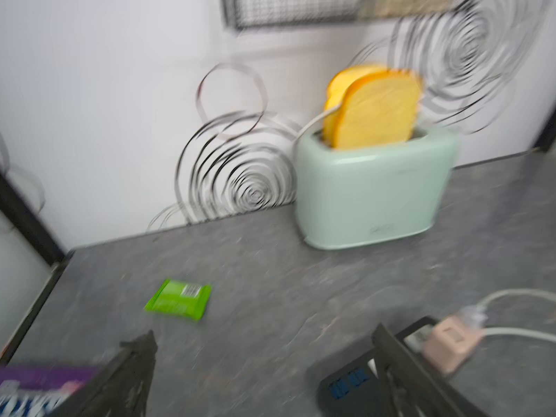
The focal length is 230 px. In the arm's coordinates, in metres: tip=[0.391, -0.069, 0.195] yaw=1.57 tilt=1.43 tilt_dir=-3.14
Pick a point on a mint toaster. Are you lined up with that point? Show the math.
Mint toaster: pixel (369, 194)
Going straight down, the gripper lands: below the image
Offset right in the image ≈ 0.146 m
Offset up in the image ≈ 0.232 m
Image right, in the arm's axes = (cos(yaw), sin(yaw)) = (cos(1.57), sin(1.57)) = (0.001, 1.000)
Image up, in the arm's axes = (-sin(yaw), cos(yaw)) = (-1.000, 0.001)
Move = offset right × image right + offset up × image up = 0.146 × (0.001, 1.000) + 0.232 × (-1.000, 0.001) = (-0.232, 0.146) m
Goal = tip + move = (0.391, -0.069) + (-0.232, 0.146) = (0.159, 0.077) m
Length of the move = √((-0.232)² + 0.146²) = 0.274 m
Lined up (within 0.02 m)? 0.274 ≥ 0.02, so no
